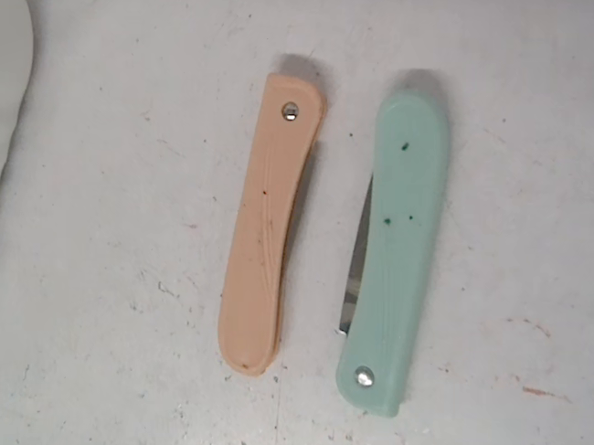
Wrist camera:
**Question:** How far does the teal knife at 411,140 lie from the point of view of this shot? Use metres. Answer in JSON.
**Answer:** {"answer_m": 0.186}

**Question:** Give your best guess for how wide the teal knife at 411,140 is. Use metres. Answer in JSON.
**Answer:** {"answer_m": 0.023}

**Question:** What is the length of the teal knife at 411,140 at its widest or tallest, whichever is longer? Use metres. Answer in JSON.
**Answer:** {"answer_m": 0.096}

